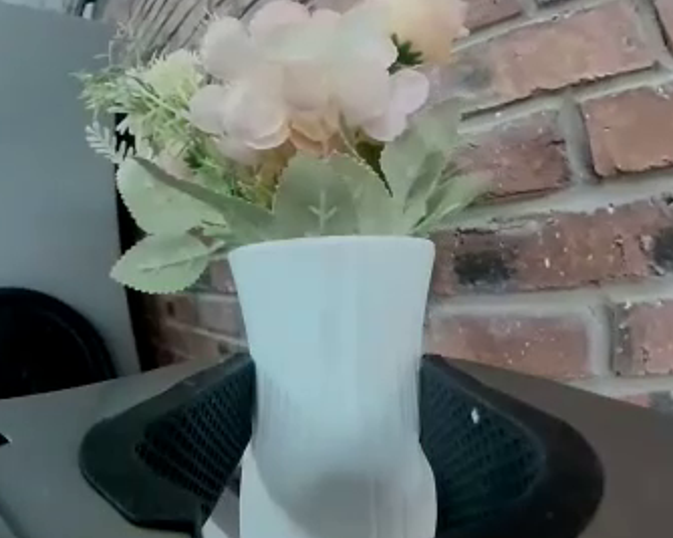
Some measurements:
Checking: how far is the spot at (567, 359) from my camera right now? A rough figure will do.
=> 165 millimetres
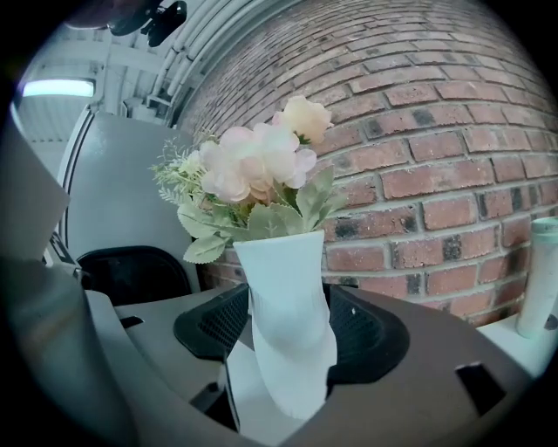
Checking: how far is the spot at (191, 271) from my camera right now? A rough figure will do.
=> 460 millimetres
